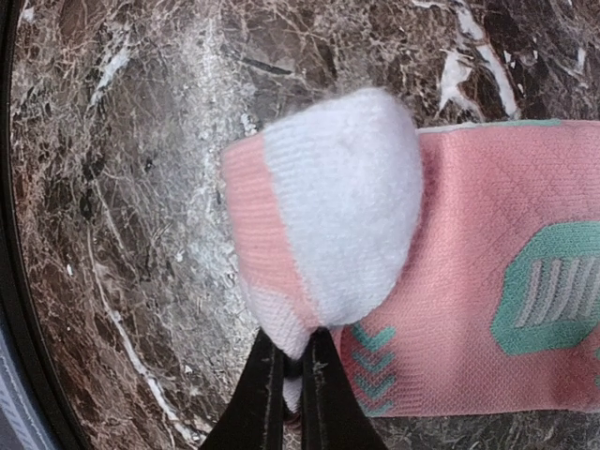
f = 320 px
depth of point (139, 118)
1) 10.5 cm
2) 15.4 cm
1) 10.5 cm
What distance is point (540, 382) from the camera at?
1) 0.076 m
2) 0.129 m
1) 0.076 m
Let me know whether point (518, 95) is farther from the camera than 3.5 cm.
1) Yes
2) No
1) Yes
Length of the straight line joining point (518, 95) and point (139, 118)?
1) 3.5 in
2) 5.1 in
2) 5.1 in
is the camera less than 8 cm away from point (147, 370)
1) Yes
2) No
2) No
